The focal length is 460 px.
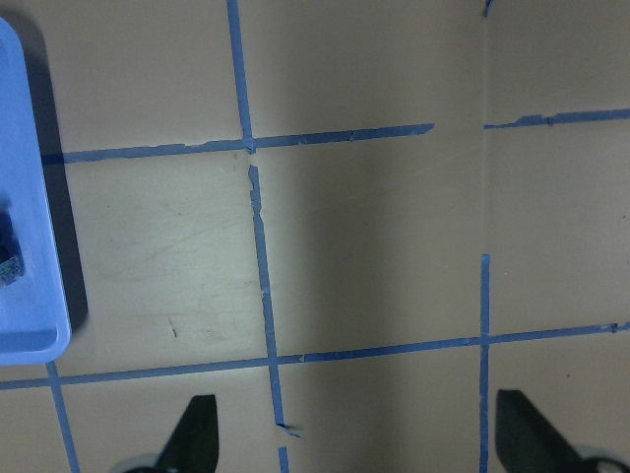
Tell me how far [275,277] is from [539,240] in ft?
0.95

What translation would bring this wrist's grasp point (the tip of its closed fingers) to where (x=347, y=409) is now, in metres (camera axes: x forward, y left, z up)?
(0.369, -0.021, -0.143)

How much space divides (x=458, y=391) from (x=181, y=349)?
1.053 ft

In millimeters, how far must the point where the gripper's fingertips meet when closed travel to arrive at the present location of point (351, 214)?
326

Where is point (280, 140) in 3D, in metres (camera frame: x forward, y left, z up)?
(0.453, 0.039, 0.095)

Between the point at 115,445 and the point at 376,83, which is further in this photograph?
the point at 115,445

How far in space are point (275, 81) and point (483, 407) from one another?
437mm

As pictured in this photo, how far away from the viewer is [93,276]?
475 mm

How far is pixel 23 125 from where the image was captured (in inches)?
16.33

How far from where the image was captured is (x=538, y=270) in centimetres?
50.3

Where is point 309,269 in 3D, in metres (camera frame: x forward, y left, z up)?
(0.487, 0.011, -0.036)

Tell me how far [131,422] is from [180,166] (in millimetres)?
299

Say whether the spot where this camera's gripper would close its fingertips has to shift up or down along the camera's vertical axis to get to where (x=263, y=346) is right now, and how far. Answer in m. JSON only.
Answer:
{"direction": "down", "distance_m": 0.064}

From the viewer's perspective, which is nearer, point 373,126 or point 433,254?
point 373,126

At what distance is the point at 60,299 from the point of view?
451 mm

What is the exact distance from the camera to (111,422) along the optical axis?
20.34 inches

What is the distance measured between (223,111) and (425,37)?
8.16 inches

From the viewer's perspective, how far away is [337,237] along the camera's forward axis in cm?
48.0

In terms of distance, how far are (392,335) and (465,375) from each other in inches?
4.04

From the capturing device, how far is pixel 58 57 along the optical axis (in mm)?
423

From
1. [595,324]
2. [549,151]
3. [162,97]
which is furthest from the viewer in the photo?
[595,324]

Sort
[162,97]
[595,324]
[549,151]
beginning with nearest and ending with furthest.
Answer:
[162,97], [549,151], [595,324]

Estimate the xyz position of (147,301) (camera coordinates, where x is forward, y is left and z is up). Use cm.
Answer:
(48.5, 18.3, -6.9)

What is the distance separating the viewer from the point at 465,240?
48.9cm

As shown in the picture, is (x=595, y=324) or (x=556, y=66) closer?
(x=556, y=66)

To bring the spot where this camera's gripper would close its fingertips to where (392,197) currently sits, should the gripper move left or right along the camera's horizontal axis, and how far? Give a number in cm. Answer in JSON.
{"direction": "right", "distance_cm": 6.4}

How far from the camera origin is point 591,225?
49.4cm
